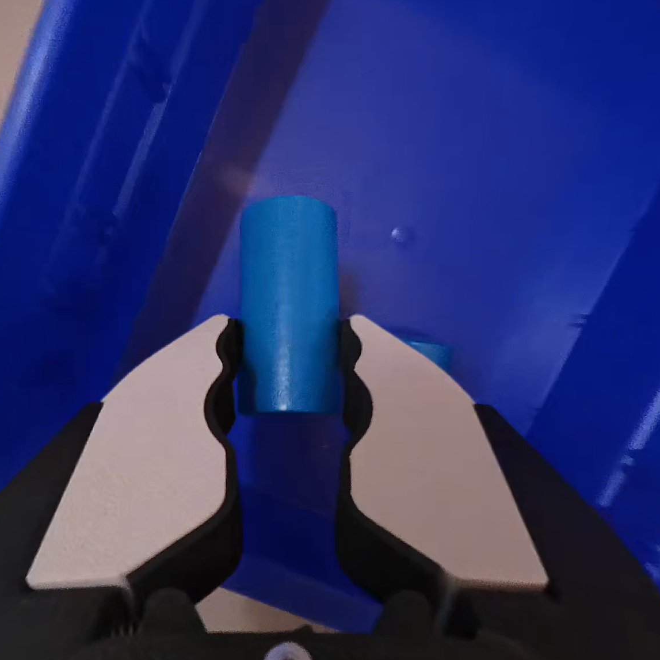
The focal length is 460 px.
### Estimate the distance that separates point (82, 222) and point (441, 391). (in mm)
Roughly 104 mm.

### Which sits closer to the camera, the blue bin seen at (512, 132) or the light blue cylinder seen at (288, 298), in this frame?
The light blue cylinder.

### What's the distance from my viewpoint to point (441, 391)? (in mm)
Roughly 99 mm.

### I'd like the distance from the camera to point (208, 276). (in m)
Roughly 0.196 m.

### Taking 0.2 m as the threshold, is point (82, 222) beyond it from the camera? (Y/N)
N.

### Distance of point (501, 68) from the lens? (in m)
Roughly 0.202 m.

